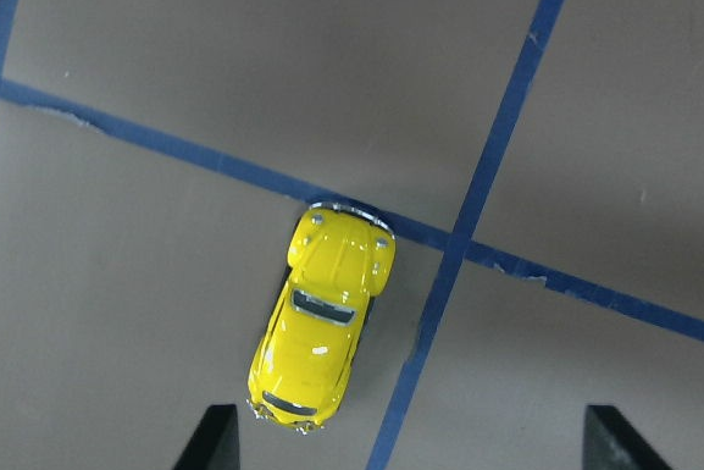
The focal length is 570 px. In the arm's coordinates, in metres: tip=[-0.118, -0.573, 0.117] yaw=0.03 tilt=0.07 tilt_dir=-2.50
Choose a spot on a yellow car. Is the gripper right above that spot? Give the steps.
Yellow car: pixel (342, 248)
Where the gripper would land: (404, 291)
Error right in the image ≈ -0.028 m
Error up in the image ≈ 0.028 m
Image right, in the arm's axes = (cos(yaw), sin(yaw)) = (cos(0.03), sin(0.03)) = (1.000, 0.030)
Image up, in the arm's axes = (-sin(yaw), cos(yaw)) = (-0.030, 1.000)
Move = error right * image right + error up * image up = -0.028 * (1.000, 0.030) + 0.028 * (-0.030, 1.000) = (-0.029, 0.027) m
Goal = tip + move = (-0.118, -0.573) + (-0.029, 0.027) = (-0.147, -0.546) m
Distance to move = sqrt((-0.029)^2 + 0.027^2) = 0.040 m
Lined up (within 0.02 m)? 0.040 >= 0.02, so no
